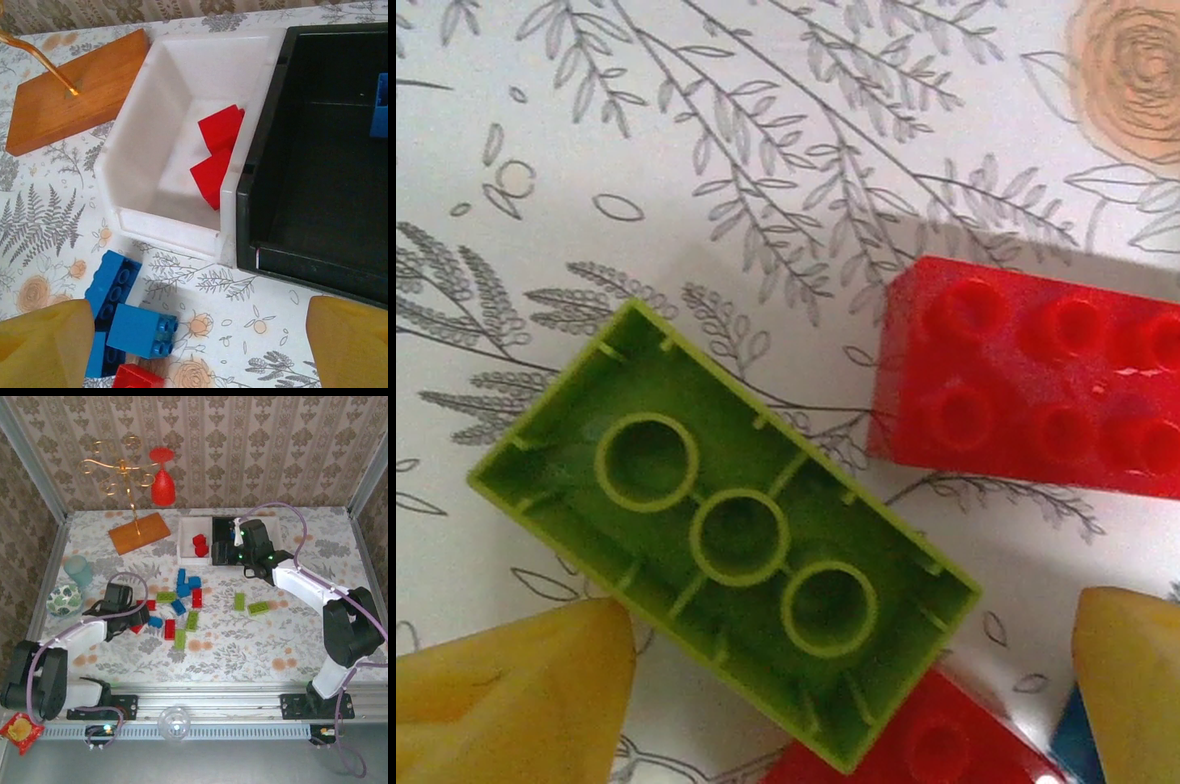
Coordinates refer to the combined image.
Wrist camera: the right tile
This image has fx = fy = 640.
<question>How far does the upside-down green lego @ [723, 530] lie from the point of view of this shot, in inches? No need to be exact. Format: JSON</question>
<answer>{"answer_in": 4}</answer>
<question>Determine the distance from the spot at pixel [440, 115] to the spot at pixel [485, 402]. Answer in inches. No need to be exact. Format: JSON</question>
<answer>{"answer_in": 2}</answer>
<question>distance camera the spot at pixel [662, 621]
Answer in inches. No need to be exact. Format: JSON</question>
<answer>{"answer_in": 3}</answer>
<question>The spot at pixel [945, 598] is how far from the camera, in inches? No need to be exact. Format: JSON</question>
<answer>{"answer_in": 4}</answer>
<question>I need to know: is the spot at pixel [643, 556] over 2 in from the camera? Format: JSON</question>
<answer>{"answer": true}</answer>
